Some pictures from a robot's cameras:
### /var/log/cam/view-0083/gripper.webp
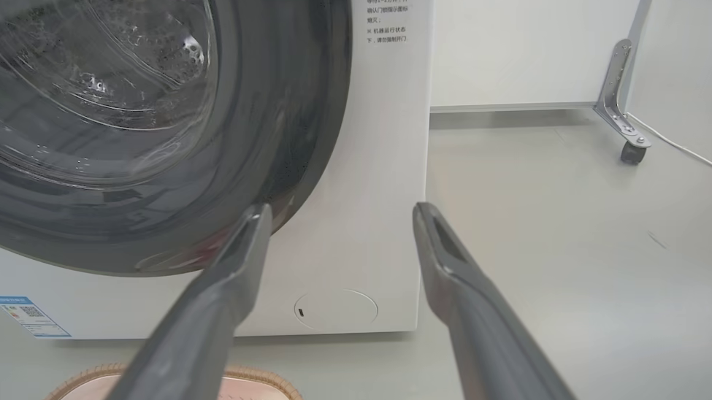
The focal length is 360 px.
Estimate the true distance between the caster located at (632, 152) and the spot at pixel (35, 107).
107.4cm
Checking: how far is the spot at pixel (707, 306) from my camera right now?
52.7cm
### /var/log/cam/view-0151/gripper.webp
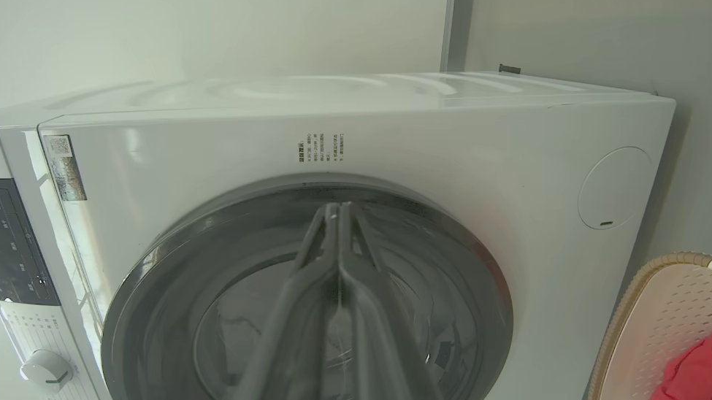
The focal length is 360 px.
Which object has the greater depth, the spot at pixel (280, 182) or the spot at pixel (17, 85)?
The spot at pixel (17, 85)
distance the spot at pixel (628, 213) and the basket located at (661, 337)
15.4cm
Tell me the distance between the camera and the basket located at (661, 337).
38.4cm
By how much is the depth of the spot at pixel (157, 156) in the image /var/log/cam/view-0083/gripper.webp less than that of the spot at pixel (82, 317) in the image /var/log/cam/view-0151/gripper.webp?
9.0cm
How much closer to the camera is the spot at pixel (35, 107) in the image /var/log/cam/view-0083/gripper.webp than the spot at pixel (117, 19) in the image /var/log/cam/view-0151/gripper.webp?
44.2cm
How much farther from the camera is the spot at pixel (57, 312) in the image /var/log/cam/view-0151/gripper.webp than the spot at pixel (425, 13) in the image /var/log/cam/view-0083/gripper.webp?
16.6cm
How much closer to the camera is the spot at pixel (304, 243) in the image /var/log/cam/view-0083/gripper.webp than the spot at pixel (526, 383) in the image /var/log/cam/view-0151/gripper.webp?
13.8cm
